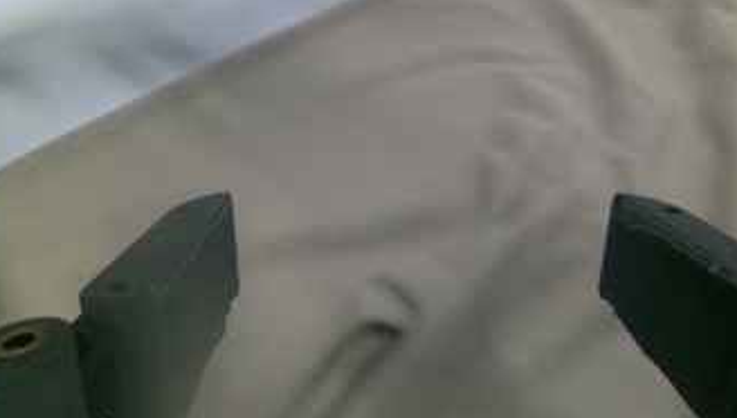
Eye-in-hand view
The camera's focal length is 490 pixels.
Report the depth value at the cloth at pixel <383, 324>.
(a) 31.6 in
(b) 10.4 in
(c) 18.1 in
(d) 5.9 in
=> (d)
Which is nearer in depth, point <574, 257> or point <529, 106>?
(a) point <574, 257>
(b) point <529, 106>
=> (a)
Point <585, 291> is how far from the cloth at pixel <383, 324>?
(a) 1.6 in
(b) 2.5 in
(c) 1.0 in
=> (b)
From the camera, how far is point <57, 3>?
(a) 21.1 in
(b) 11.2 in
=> (b)
